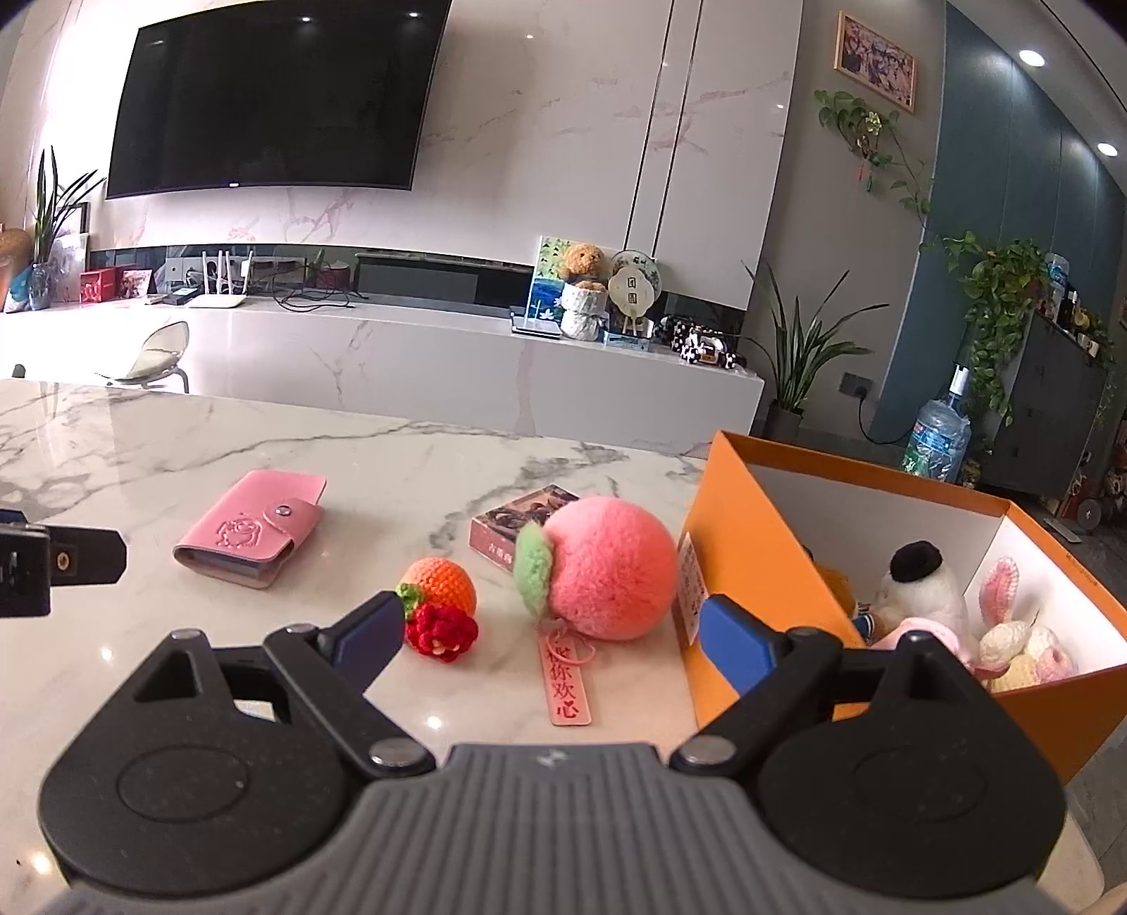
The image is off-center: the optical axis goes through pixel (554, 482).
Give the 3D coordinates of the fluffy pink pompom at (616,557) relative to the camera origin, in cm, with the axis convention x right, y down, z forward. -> 3.1, 4.0, 25.5
